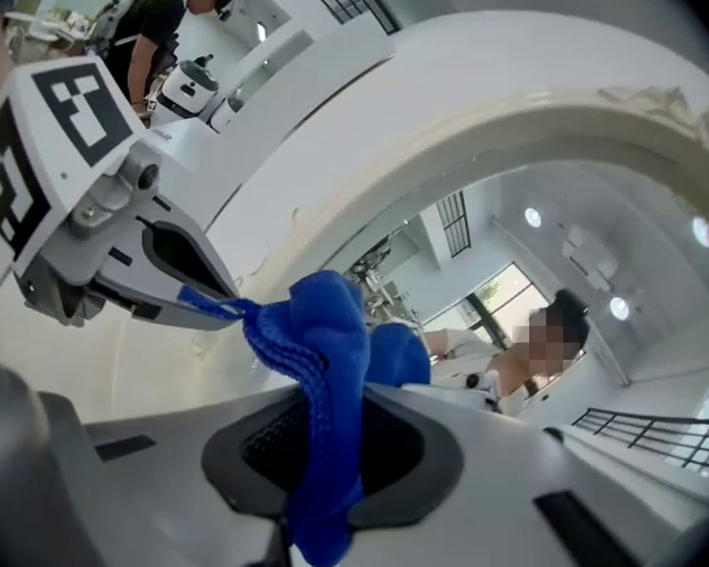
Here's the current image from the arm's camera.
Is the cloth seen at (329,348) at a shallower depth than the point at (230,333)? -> Yes.
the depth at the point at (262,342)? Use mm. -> That's 95 mm.
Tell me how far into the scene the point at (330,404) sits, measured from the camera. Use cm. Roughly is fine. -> Estimated at 8 cm.
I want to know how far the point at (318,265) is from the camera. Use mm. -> Estimated at 206 mm.
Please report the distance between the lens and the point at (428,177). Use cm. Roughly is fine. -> The point at (428,177) sits about 17 cm away.
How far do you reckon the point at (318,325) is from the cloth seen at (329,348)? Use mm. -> Looks like 12 mm.
